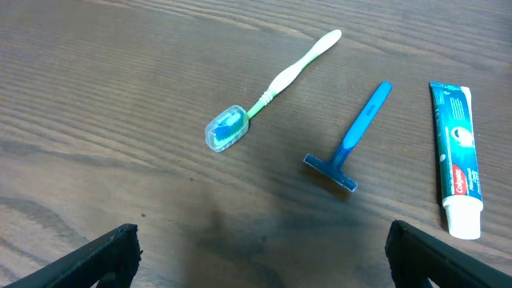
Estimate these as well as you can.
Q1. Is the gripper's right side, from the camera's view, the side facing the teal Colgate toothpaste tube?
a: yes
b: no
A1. a: yes

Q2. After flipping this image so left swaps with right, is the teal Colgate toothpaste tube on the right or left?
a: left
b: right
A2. a: left

